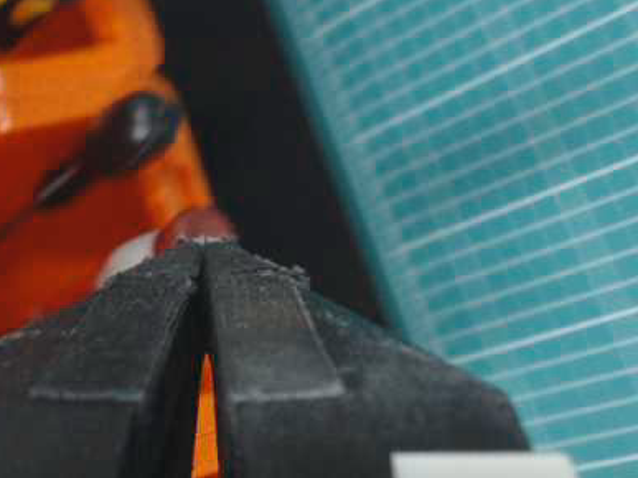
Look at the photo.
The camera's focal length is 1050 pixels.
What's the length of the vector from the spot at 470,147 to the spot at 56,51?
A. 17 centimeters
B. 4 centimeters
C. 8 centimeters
A
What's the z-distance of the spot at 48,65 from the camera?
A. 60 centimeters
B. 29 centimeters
B
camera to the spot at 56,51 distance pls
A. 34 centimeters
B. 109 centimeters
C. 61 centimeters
A
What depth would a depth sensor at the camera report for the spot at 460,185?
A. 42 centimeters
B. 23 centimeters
A
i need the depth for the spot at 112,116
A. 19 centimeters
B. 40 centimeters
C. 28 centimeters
C
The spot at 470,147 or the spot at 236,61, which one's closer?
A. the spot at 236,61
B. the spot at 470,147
B
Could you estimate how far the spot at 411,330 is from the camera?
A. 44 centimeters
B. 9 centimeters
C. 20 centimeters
A
